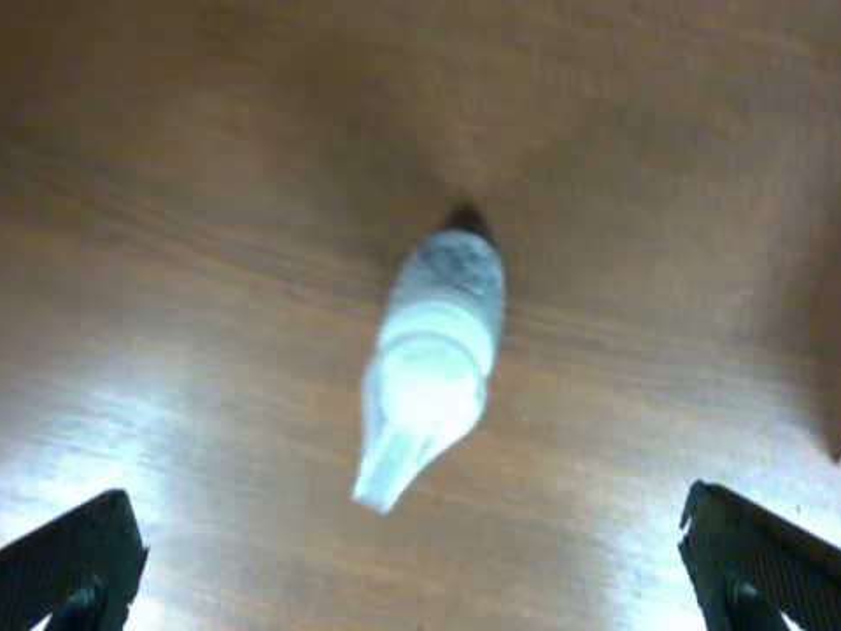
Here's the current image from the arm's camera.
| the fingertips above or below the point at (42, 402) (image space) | below |
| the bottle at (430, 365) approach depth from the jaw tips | 75 mm |
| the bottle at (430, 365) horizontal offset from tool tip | right by 4 mm |
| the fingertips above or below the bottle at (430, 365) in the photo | below |
